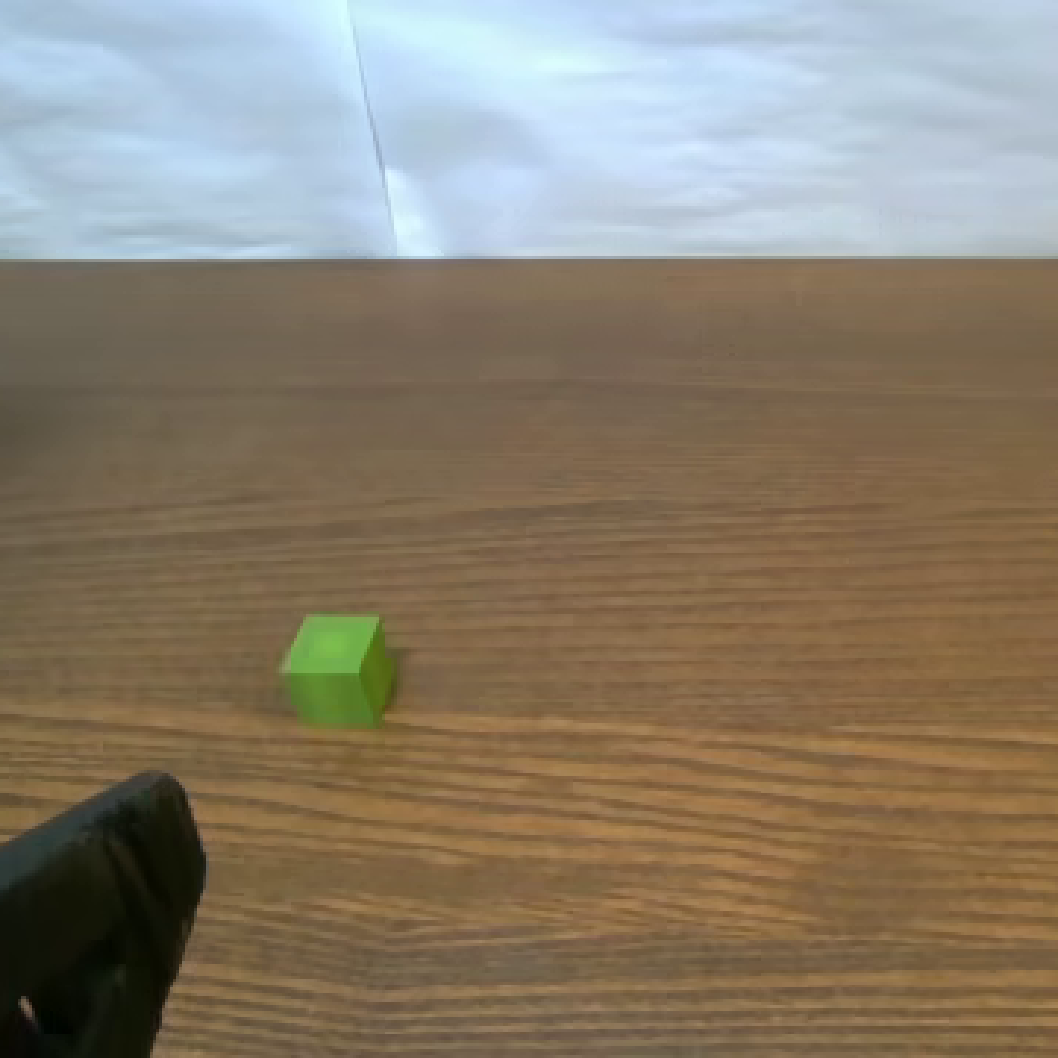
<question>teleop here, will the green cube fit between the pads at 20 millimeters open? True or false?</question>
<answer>False</answer>
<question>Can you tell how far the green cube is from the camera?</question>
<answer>315 millimeters</answer>
